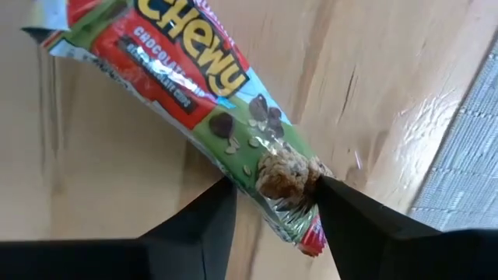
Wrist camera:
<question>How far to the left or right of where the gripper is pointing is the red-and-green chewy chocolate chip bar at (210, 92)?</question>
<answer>Left 2.4cm.</answer>
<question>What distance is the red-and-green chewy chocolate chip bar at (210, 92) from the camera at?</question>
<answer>8.0cm.</answer>
